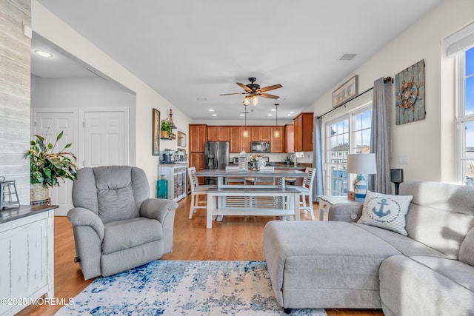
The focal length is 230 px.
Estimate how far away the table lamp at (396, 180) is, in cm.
248.2
